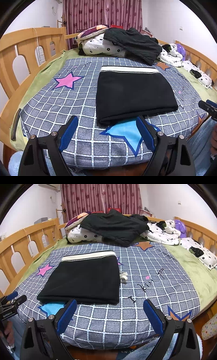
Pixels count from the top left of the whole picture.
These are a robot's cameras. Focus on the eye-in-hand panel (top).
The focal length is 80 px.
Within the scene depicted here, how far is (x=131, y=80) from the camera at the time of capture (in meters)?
0.323

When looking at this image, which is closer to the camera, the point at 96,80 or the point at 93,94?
the point at 93,94

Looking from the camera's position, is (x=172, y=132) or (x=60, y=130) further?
(x=172, y=132)

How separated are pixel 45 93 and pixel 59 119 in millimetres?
188

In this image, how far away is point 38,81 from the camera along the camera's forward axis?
39.2 centimetres

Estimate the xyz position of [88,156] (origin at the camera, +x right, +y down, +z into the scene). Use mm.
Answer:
(-44, 146, 150)

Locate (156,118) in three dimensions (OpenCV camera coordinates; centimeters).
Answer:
(16.0, 8.0, 22.6)

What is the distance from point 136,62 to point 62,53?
35.63 inches

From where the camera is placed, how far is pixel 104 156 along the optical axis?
0.153 metres

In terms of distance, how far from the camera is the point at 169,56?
835 millimetres

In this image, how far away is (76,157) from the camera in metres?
0.144

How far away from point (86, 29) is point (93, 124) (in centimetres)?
249.5

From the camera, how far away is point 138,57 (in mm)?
612

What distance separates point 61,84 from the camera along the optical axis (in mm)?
377

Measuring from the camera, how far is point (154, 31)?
154.2 cm

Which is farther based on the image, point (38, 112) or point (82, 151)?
point (38, 112)

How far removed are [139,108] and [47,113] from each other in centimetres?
29.6
